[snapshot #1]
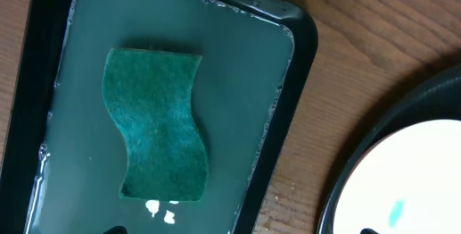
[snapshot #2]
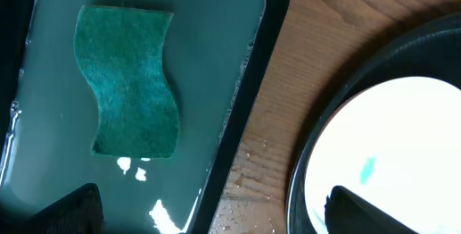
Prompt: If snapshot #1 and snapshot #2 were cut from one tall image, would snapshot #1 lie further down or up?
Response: up

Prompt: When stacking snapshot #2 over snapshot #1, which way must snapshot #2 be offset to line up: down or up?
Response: down

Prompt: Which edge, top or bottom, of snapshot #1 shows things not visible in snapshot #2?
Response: top

